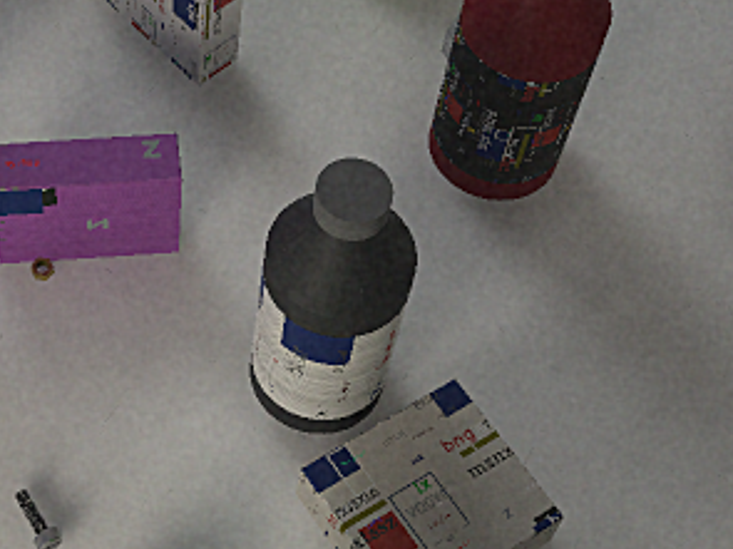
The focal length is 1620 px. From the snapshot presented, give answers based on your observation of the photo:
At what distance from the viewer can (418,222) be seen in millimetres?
806

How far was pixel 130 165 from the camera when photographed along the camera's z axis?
0.726 meters

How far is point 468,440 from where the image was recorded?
0.717 metres

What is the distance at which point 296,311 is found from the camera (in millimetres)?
656
